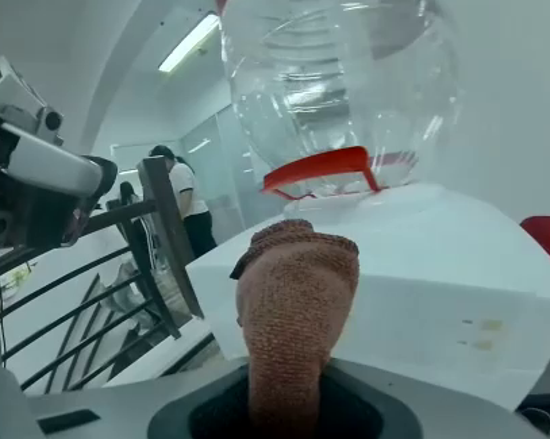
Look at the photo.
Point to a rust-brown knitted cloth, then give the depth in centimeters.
<297, 293>, 5.7 cm
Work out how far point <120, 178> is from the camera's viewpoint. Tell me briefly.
Looking through the camera, point <120, 178> is about 311.0 cm away.
